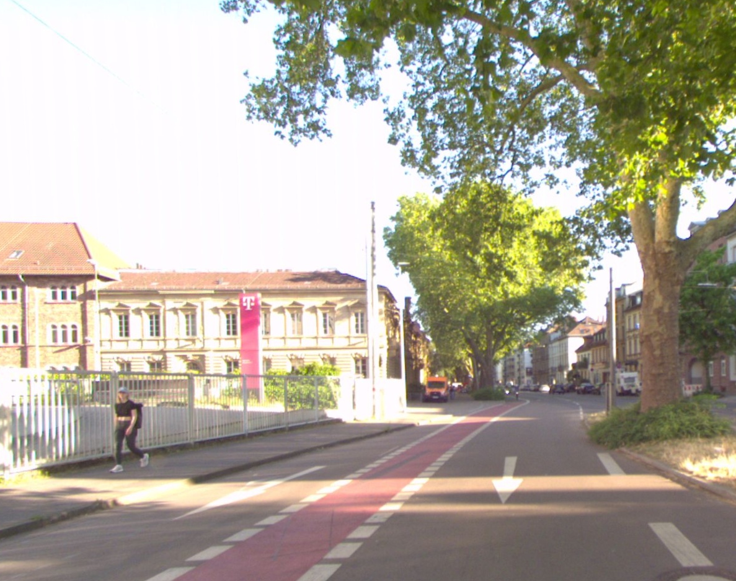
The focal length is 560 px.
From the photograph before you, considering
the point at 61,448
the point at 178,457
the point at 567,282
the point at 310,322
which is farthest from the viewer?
the point at 310,322

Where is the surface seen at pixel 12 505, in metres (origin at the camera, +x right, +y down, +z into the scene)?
(-5.21, 3.36, 9.79)

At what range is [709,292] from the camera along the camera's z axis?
139 ft

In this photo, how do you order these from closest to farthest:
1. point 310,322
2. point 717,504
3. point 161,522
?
point 717,504 < point 161,522 < point 310,322

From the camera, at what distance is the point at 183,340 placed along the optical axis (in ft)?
177

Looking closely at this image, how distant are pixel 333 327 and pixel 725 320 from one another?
121 ft

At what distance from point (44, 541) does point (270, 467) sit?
20.4ft

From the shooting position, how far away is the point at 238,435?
706 inches

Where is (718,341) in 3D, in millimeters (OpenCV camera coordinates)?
(34646, 4495, 49673)

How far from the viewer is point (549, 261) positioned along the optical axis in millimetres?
20312

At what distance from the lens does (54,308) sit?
5612 centimetres

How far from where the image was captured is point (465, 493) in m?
8.33

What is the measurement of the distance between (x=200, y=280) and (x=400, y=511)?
52.0 meters

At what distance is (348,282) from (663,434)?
44502 mm

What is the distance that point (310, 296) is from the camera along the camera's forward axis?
174 feet

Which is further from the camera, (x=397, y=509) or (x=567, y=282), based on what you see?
(x=567, y=282)

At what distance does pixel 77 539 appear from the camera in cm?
771

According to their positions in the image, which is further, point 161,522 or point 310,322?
point 310,322

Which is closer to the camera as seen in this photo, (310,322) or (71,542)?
(71,542)

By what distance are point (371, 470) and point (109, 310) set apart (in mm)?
48517

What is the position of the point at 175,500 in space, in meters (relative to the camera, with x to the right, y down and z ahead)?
(-3.04, 3.52, 9.95)

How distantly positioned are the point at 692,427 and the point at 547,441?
4.74 m

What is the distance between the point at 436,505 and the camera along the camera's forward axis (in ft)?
25.0
